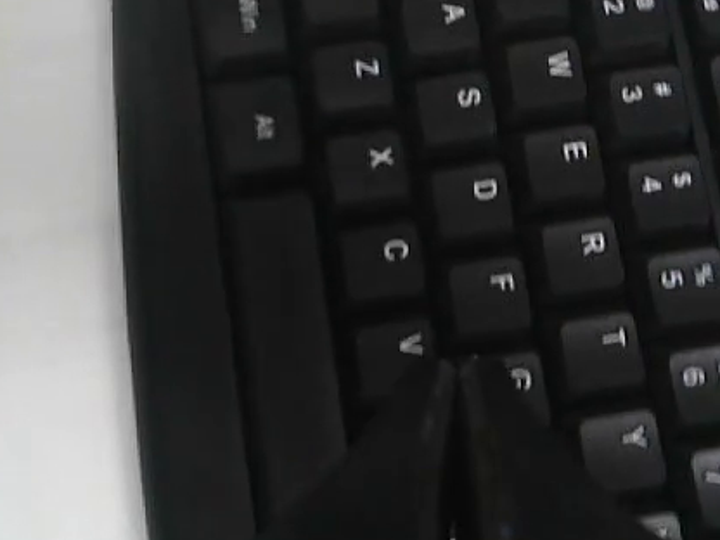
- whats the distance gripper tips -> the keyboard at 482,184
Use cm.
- 6.0cm in a straight line.
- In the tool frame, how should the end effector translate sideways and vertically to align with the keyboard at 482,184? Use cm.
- It's 0.6cm to the right and 2.4cm up.
